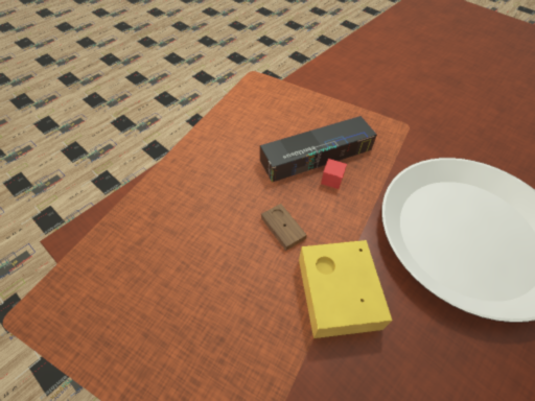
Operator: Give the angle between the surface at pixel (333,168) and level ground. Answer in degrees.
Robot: 1
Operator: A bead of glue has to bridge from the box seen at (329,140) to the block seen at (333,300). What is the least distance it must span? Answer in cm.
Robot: 14.8
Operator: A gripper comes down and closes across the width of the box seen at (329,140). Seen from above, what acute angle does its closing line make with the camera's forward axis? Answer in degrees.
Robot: 23
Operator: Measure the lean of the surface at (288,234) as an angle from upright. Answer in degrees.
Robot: 90
